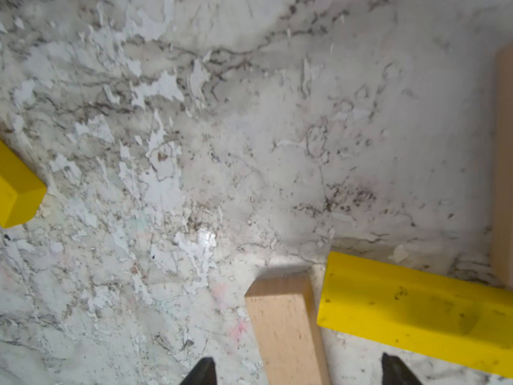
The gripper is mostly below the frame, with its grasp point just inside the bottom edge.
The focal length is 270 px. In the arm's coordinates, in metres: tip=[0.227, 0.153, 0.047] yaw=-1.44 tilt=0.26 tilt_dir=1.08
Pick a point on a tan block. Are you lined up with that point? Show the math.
Tan block: at (293, 357)
Going straight down, the gripper lands at: (307, 317)
Error right in the image ≈ -0.007 m
Error up in the image ≈ -0.022 m
Image right, in the arm's axes = (cos(yaw), sin(yaw)) = (cos(-1.44), sin(-1.44)) = (0.130, -0.991)
Image up, in the arm's axes = (-sin(yaw), cos(yaw)) = (0.991, 0.130)
Move = error right × image right + error up × image up = -0.007 × (0.130, -0.991) + (-0.022) × (0.991, 0.130) = (-0.023, 0.004) m
Goal = tip + move = (0.227, 0.153) + (-0.023, 0.004) = (0.204, 0.157) m
Distance to move = √((-0.023)² + 0.004²) = 0.023 m
Lined up (within 0.02 m)? 0.023 ≥ 0.02, so no
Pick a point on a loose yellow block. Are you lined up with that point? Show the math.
Loose yellow block: at (440, 319)
Going straight down, the gripper lands at: (307, 317)
Error right in the image ≈ 0.054 m
Error up in the image ≈ 0.009 m
Image right, in the arm's axes = (cos(yaw), sin(yaw)) = (cos(-1.44), sin(-1.44)) = (0.130, -0.991)
Image up, in the arm's axes = (-sin(yaw), cos(yaw)) = (0.991, 0.130)
Move = error right × image right + error up × image up = 0.054 × (0.130, -0.991) + 0.009 × (0.991, 0.130) = (0.016, -0.052) m
Goal = tip + move = (0.227, 0.153) + (0.016, -0.052) = (0.243, 0.101) m
Distance to move = √(0.016² + (-0.052)²) = 0.054 m
Lined up (within 0.02 m)? 0.054 ≥ 0.02, so no
